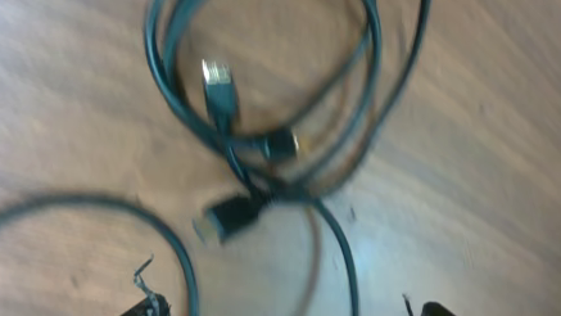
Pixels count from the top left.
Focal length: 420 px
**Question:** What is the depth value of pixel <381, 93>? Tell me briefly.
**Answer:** I'd estimate 27.9 cm.

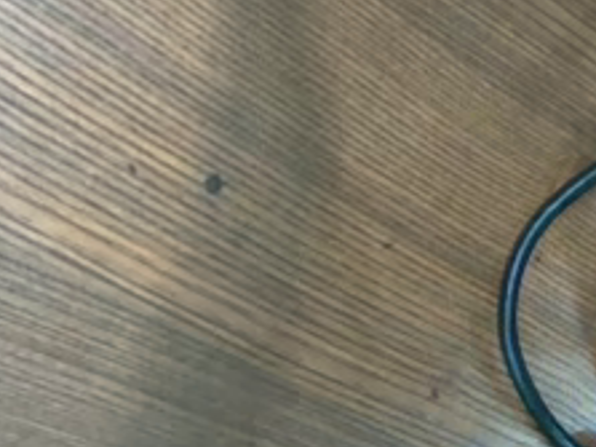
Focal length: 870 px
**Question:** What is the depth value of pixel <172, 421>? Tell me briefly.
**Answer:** I'd estimate 23.4 cm.

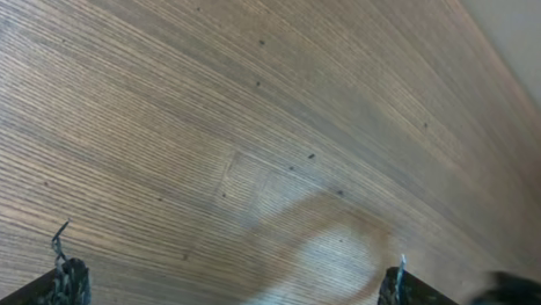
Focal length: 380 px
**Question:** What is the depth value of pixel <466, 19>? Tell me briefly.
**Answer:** I'd estimate 46.2 cm.

